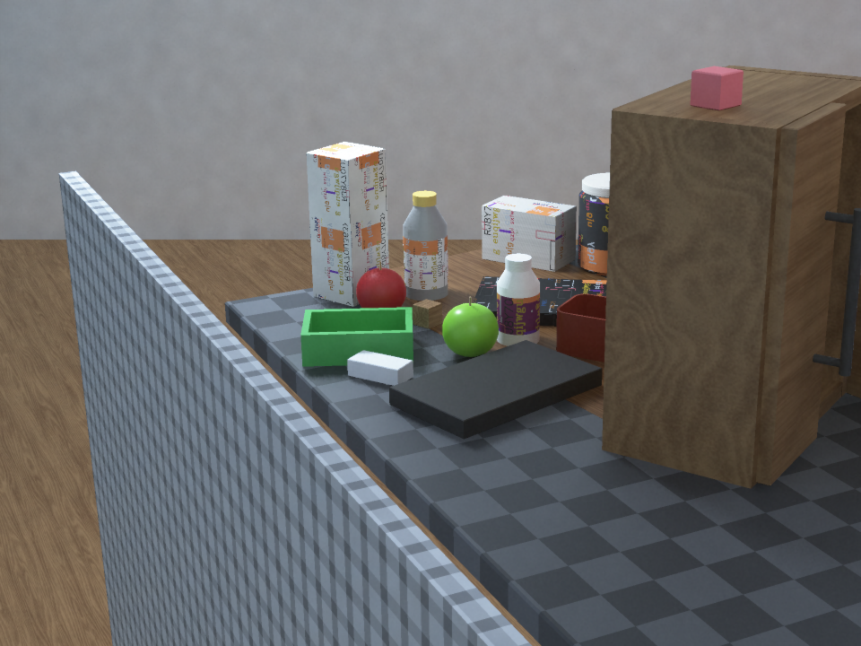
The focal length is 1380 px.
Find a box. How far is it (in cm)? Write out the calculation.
Location: (346, 217)
Opposite edges: (310, 225), (386, 223)
Apparent size = sqrt((386 - 310)**2 + (225 - 223)**2) = 76 px
True size ~ 9.6 cm
Depth = focal length * true size / apparent size = 1380 * 9.6 / 76 = 174.3 cm
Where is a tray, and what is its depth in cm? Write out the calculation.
Location: (357, 336)
Opposite edges: (300, 338), (412, 335)
Apparent size = sqrt((412 - 300)**2 + (338 - 335)**2) = 112 px
True size ~ 12.5 cm
Depth = focal length * true size / apparent size = 1380 * 12.5 / 112 = 154.0 cm
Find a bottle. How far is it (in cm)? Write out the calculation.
Location: (518, 301)
Opposite edges: (518, 254), (518, 342)
Apparent size = 342 - 254 = 88 px
True size ~ 10.2 cm
Depth = focal length * true size / apparent size = 1380 * 10.2 / 88 = 160.0 cm
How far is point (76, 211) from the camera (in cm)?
156.8
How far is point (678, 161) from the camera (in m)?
1.201
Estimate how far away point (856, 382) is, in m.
1.437
